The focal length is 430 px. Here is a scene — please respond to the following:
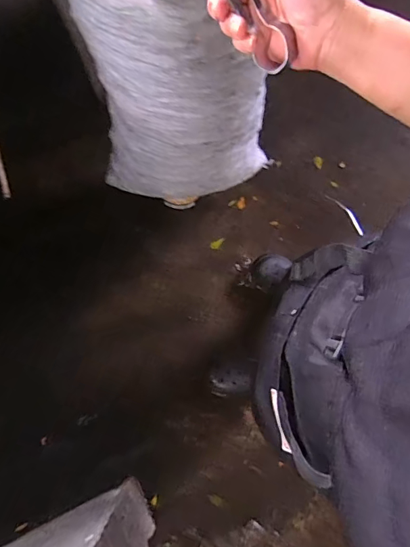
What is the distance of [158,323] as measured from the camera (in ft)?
4.612

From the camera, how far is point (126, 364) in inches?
54.08

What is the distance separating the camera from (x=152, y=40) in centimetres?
64.7

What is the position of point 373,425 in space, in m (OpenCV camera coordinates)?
(0.083, 0.073, 0.223)

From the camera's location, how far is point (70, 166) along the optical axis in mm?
1932

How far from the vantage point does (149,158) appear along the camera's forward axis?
100.7cm

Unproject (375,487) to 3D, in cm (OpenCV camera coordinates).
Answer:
(8.2, 10.0, 22.0)

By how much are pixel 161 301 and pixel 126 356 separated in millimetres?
198

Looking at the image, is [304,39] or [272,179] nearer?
[304,39]

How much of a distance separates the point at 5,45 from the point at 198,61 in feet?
4.923

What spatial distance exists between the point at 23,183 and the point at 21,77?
44.4 centimetres

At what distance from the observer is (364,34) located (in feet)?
1.043

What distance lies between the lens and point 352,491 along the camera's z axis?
238 mm

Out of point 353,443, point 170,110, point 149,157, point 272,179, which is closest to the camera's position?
point 353,443

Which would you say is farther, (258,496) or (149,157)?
(258,496)

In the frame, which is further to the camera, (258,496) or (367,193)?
(367,193)

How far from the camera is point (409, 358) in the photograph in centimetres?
20.5

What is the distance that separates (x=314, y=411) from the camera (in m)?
0.369

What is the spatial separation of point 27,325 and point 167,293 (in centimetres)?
44.0

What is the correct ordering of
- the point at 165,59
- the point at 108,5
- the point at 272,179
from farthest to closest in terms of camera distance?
the point at 272,179 → the point at 165,59 → the point at 108,5

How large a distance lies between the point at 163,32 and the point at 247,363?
3.005ft

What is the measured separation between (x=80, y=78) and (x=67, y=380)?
1.356m

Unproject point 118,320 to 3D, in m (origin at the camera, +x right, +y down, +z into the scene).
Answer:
(-0.272, 0.137, 1.387)
